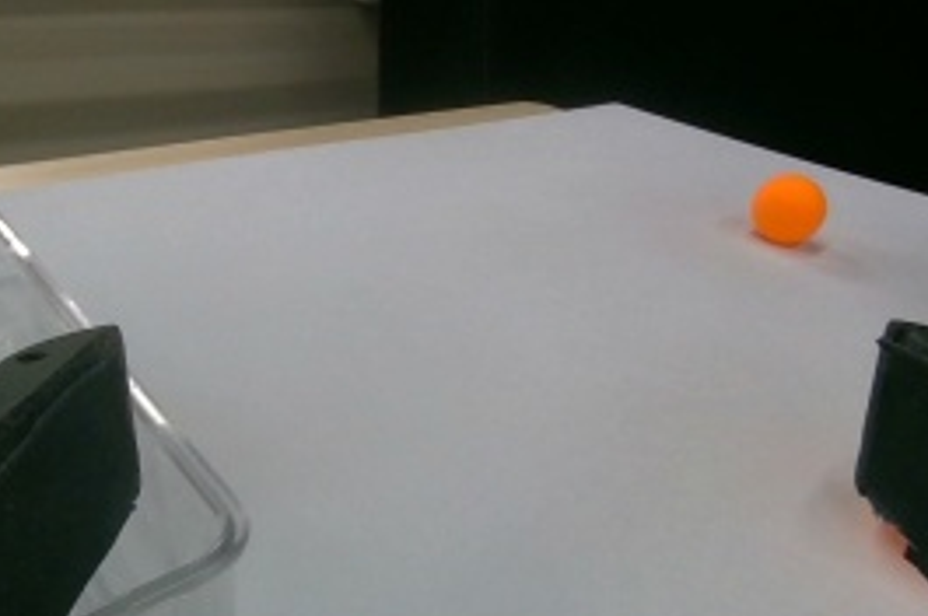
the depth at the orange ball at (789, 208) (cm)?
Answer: 42.4 cm
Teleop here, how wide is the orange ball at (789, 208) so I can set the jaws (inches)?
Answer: 1.6 in
